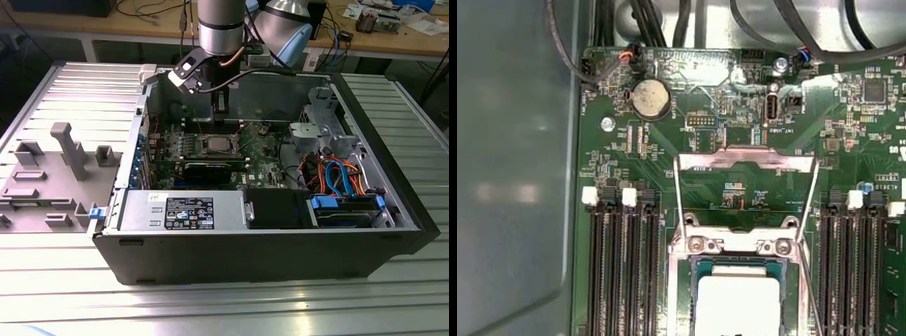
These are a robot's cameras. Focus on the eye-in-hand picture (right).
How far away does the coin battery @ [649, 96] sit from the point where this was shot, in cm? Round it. 22 cm.
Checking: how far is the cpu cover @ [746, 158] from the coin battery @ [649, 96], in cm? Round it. 6 cm.
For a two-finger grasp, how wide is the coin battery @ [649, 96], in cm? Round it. 2 cm.
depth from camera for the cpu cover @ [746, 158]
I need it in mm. 218 mm.
